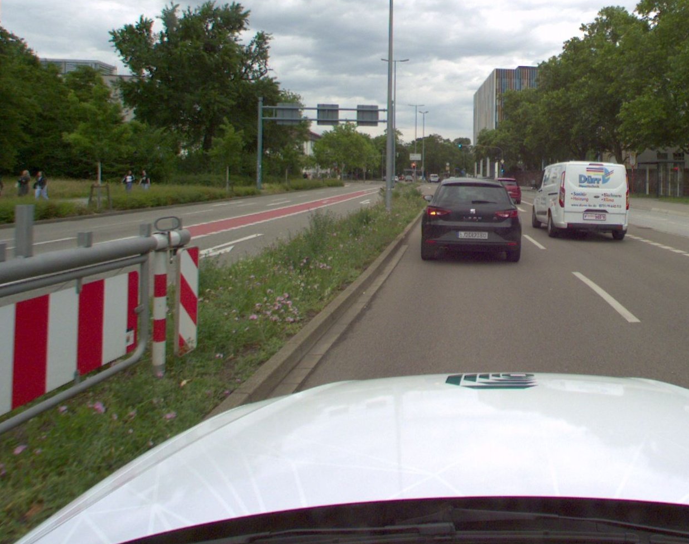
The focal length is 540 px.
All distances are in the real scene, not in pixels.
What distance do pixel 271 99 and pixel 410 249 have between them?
49210 millimetres

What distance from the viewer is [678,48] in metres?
32.6

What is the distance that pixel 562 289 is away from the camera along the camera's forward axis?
6681 millimetres

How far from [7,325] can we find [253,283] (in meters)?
4.53

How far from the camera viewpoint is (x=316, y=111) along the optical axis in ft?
149

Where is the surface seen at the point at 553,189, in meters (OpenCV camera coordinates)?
(5.25, -1.94, 12.85)

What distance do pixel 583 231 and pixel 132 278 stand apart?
10.6 meters

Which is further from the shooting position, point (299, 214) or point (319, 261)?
point (299, 214)

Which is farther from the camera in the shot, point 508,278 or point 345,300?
point 508,278

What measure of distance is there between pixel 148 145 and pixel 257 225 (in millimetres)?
33383

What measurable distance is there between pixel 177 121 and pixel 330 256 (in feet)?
174

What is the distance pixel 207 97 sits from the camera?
51.8 metres

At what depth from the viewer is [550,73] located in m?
45.2

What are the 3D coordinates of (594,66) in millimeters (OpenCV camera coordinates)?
(20812, -16800, 40461)

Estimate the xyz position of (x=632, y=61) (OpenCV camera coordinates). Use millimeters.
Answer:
(21797, -15522, 35861)

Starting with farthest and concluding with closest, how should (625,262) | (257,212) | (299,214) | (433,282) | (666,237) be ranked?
1. (257,212)
2. (299,214)
3. (666,237)
4. (625,262)
5. (433,282)

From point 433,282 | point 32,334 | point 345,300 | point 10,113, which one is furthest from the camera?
point 10,113

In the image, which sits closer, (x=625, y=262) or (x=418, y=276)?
(x=418, y=276)

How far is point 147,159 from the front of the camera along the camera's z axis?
156 feet

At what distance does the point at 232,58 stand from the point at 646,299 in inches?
2066

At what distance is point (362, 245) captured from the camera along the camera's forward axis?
9.37 metres

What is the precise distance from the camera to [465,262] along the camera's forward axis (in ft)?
29.9

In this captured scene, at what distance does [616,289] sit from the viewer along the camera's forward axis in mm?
6527
